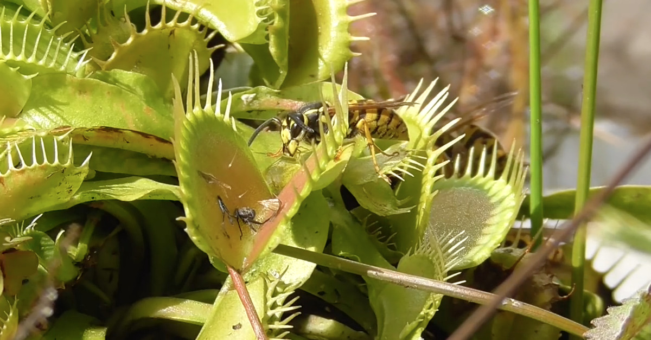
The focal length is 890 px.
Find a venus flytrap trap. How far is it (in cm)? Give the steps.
Pixel: (477, 206)
Edges: (455, 268), (520, 151)
Apparent size = √((520 - 455)² + (268 - 151)²) = 134 px
Actual size ≈ 1.7 cm
Distance from the camera = focal length × actual size / apparent size = 890 × 1.7 / 134 = 11.3 cm
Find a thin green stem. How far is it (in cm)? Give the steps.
Pixel: (432, 286)
Edges: (279, 247), (586, 327)
Apparent size = √((586 - 279)² + (327 - 247)²) = 317 px
Actual size ≈ 3.3 cm
Distance from the camera = focal length × actual size / apparent size = 890 × 3.3 / 317 = 9.3 cm
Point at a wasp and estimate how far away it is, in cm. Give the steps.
Pixel: (358, 123)
Edges: (254, 132), (401, 120)
Apparent size = √((401 - 254)² + (132 - 120)²) = 147 px
Actual size ≈ 1.9 cm
Distance from the camera = focal length × actual size / apparent size = 890 × 1.9 / 147 = 11.5 cm
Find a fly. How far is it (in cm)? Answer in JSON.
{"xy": [250, 213], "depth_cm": 9.2}
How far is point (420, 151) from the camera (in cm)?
11.0
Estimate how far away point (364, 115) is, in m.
0.116
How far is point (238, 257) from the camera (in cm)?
8.9
